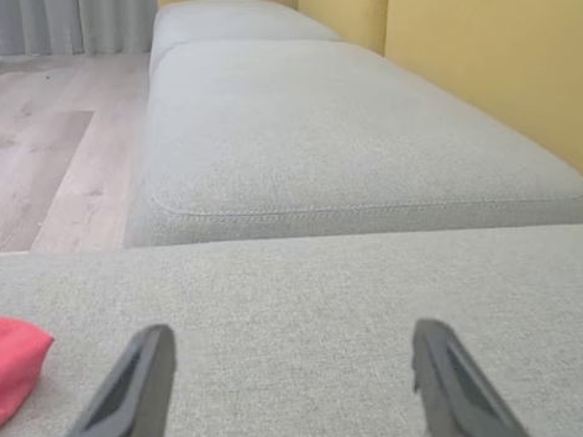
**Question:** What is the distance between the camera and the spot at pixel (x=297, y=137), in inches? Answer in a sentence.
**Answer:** From where the picture was taken, the spot at pixel (x=297, y=137) is about 30.4 in away.

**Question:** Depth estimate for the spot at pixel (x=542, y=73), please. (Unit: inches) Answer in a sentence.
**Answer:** The spot at pixel (x=542, y=73) sits 36.3 in from the camera.

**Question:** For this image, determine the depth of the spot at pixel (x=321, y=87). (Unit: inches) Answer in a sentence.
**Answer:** The camera is separated from the spot at pixel (x=321, y=87) by 40.7 in.

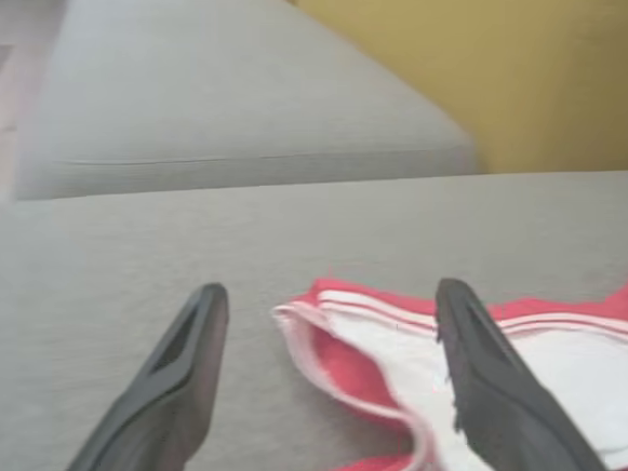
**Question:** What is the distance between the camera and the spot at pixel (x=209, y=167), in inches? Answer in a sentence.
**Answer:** From where the picture was taken, the spot at pixel (x=209, y=167) is about 22.5 in away.

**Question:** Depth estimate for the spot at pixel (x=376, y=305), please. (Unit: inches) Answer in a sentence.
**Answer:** The spot at pixel (x=376, y=305) sits 10.6 in from the camera.

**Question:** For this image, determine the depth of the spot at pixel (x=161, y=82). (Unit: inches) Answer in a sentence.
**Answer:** The camera is separated from the spot at pixel (x=161, y=82) by 26.2 in.

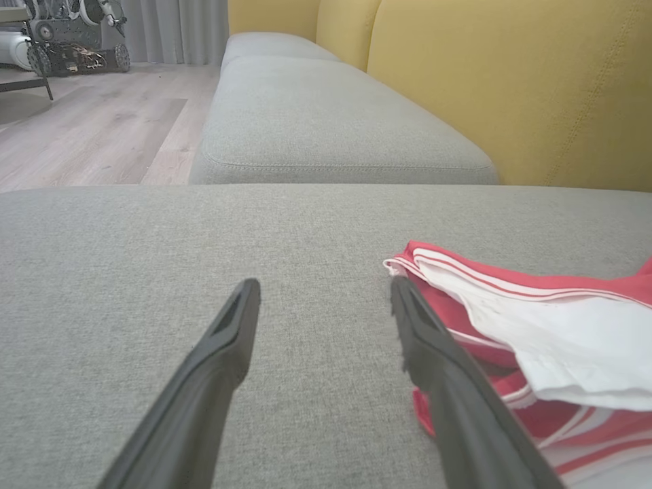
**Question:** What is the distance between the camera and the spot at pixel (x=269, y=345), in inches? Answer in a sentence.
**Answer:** From where the picture was taken, the spot at pixel (x=269, y=345) is about 7.3 in away.

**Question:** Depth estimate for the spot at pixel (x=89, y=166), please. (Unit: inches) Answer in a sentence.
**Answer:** The spot at pixel (x=89, y=166) sits 48.0 in from the camera.

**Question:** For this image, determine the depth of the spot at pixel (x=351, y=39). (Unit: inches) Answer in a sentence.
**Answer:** The camera is separated from the spot at pixel (x=351, y=39) by 63.2 in.

